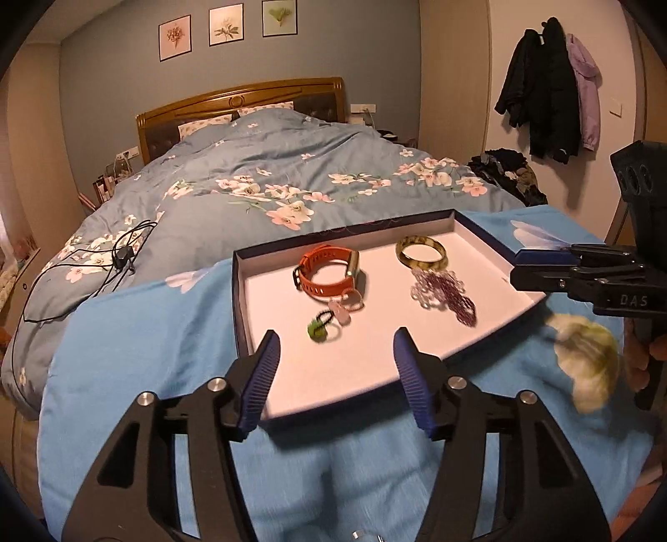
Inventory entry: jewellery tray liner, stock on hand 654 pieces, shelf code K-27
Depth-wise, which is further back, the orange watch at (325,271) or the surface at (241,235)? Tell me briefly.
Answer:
The surface at (241,235) is deeper.
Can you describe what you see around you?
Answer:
I'm in a bedroom, facing a bed with a wooden headboard and a grey floral cover. In front of me, on a blue cloth, is a shallow white box with a dark rim holding a few small accessories, including an orange band and a beaded or chain-like piece. Three framed plant pictures hang on the wall, clothes hang at the right, and another gripper reaches in from the right side.
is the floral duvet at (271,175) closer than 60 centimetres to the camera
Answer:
no
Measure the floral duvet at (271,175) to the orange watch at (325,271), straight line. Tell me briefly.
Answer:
Straight line: 67.2 centimetres.
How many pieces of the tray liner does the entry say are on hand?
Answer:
654 pieces
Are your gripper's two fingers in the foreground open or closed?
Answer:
Open, with a gap between them.
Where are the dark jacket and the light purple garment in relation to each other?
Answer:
They hang next to each other on the wall at the right of the room.
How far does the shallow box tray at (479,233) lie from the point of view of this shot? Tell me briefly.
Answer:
Roughly 29.8 centimetres.
